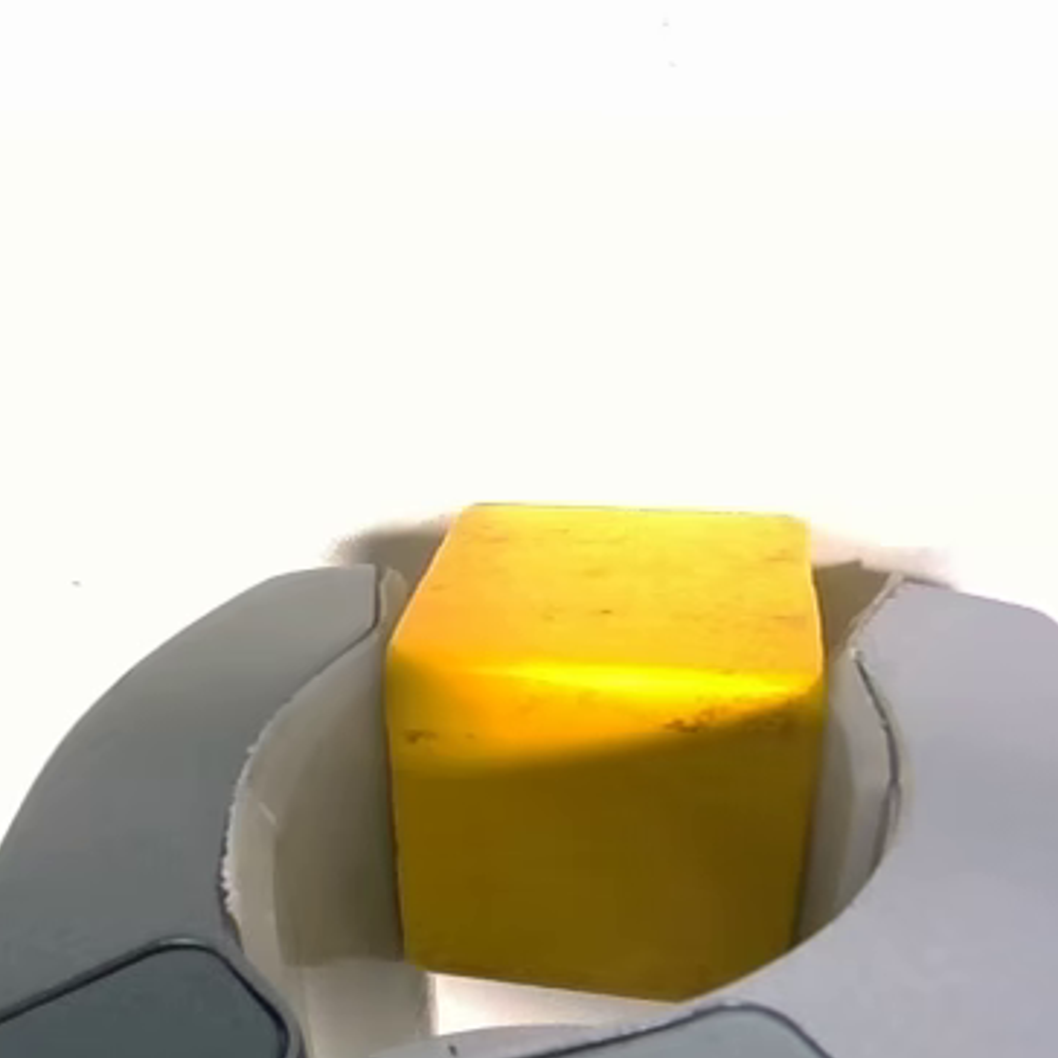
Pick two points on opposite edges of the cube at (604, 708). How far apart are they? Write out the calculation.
Real span ≈ 5.3 cm
Edge pixels: (604, 507), (604, 992)
Apparent span = 992 - 507 = 485 px
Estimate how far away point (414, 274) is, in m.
0.13
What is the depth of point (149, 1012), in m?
0.07
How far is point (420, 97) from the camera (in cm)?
11.7
